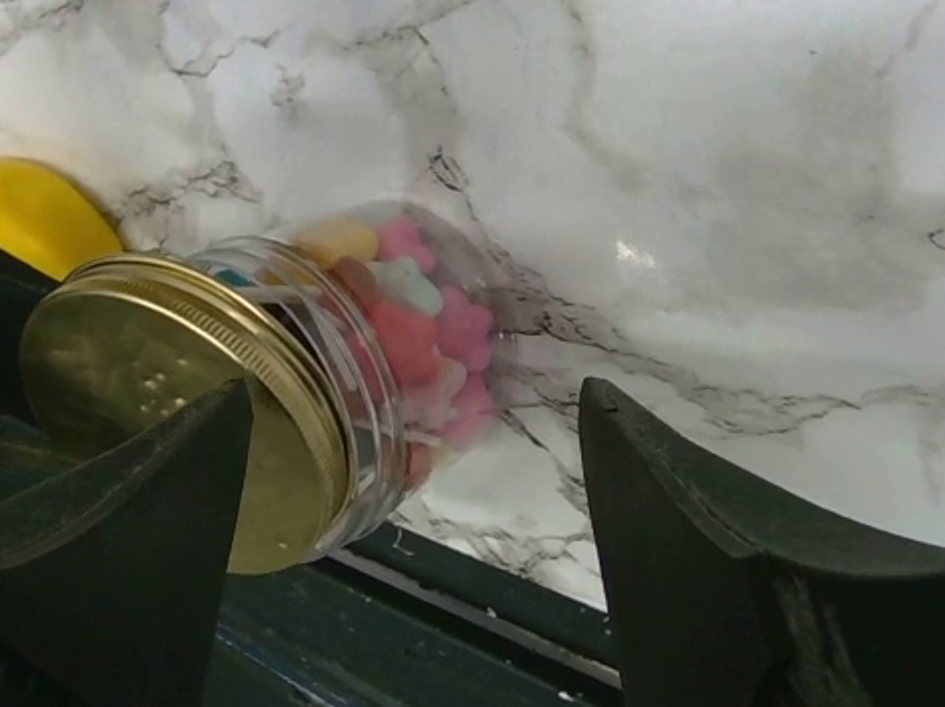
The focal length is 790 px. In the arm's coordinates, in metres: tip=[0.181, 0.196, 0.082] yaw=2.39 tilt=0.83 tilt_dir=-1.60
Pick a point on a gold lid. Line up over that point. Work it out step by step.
Gold lid: pixel (140, 334)
Spot straight below the gripper: (578, 309)
Gap right in the picture ≈ -0.056 m
Gap up in the picture ≈ 0.008 m, ignoring height (the point only appears below the landing spot because of the viewpoint)
Picture right, in the arm's axes = (cos(yaw), sin(yaw)) = (cos(2.39), sin(2.39)) = (-0.731, 0.683)
Picture up, in the arm's axes = (-sin(yaw), cos(yaw)) = (-0.683, -0.731)
Move = gap right · picture right + gap up · picture up = -0.056 · (-0.731, 0.683) + 0.008 · (-0.683, -0.731) = (0.035, -0.044) m
New position = tip + move = (0.181, 0.196) + (0.035, -0.044) = (0.216, 0.152) m
Length of the move = √(0.035² + (-0.044)²) = 0.056 m
Lined up already (within 0.02 m)? 0.056 ≥ 0.02, so no
